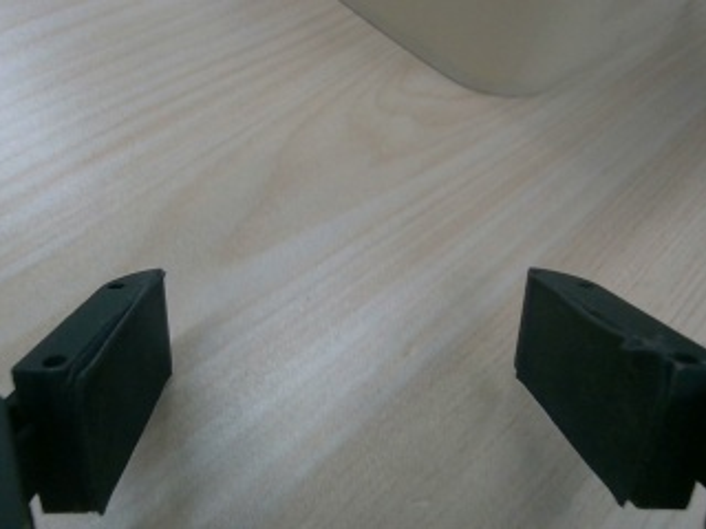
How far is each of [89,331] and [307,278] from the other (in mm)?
61

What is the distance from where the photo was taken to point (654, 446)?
6.8cm

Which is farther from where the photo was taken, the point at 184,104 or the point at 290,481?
the point at 184,104

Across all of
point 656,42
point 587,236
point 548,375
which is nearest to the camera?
point 548,375

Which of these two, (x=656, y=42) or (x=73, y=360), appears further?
(x=656, y=42)

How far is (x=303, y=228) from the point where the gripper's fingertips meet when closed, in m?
0.03

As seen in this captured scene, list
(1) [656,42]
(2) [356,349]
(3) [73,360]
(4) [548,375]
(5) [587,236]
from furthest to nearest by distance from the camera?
(1) [656,42] > (5) [587,236] > (2) [356,349] > (4) [548,375] > (3) [73,360]

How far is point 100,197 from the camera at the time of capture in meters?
0.12

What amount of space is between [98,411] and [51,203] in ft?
0.27

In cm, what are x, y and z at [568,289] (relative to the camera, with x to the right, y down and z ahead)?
(3.7, 0.4, 8.7)

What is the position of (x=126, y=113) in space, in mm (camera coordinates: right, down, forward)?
(-70, -47, 142)

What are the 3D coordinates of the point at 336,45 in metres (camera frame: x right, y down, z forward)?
(-0.006, -0.080, 0.173)

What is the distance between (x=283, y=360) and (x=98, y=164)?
0.08 meters

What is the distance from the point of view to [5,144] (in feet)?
0.43

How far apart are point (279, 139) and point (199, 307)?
6.0cm

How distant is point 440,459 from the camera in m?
0.10

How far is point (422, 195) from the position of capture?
14.1 centimetres

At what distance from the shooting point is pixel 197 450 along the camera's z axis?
9.6 centimetres

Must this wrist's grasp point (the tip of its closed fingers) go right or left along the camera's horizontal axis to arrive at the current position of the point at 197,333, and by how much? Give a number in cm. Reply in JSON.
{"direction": "left", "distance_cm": 3.5}

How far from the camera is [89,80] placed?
0.15 m

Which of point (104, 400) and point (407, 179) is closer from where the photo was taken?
point (104, 400)

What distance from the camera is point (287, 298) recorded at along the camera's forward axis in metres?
0.12

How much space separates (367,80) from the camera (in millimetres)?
165

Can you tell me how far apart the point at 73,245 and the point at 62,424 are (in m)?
0.07

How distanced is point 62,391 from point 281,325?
0.06 meters

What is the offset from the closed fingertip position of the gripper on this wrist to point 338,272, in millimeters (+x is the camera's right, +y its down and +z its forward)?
(-3, -6, 9)

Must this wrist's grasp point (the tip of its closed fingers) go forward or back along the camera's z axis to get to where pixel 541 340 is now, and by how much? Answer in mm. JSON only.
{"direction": "back", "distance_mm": 24}
